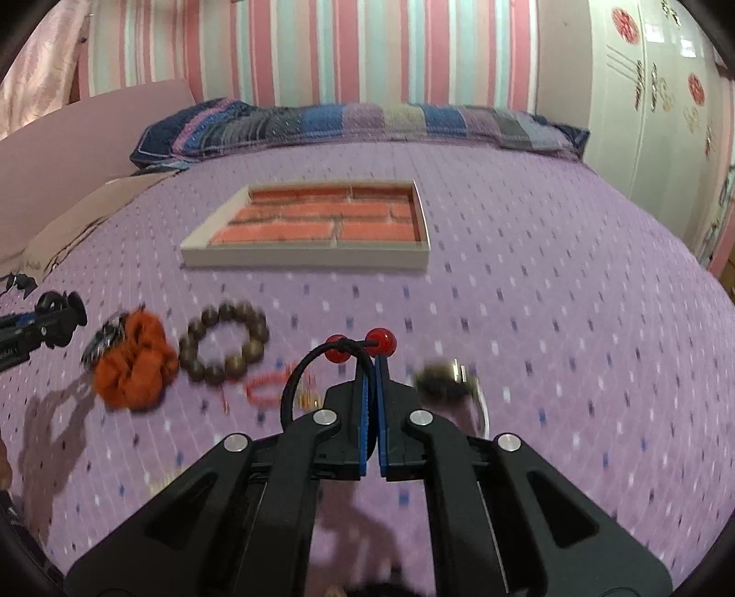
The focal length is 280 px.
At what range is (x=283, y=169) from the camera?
0.703m

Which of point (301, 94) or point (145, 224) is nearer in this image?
point (145, 224)

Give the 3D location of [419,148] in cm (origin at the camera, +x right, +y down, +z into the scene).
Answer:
(18.0, -49.5, 87.7)

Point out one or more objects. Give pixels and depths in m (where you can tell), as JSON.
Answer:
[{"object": "red cord bracelet", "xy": [267, 386]}, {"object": "orange scrunchie", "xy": [136, 368], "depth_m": 0.167}, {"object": "tray", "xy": [303, 258], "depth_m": 0.322}, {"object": "brown bead bracelet", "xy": [225, 345]}]

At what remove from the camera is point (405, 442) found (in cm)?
7.1

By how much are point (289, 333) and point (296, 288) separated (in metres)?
0.067

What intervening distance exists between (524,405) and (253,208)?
1.700 feet

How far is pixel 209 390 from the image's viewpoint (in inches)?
7.87

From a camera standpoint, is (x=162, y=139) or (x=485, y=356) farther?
(x=162, y=139)

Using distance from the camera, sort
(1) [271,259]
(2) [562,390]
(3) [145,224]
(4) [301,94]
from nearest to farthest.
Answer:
(2) [562,390] → (1) [271,259] → (3) [145,224] → (4) [301,94]

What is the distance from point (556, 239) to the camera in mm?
387

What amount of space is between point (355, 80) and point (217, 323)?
5.488 feet

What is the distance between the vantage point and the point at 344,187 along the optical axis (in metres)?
0.501

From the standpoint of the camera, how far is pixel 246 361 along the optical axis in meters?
0.215

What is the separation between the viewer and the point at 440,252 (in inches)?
14.07

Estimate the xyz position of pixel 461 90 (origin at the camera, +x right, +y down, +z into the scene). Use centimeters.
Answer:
(56.9, -120.7, 131.3)

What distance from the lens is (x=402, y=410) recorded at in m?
0.084

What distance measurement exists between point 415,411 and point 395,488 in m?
0.108
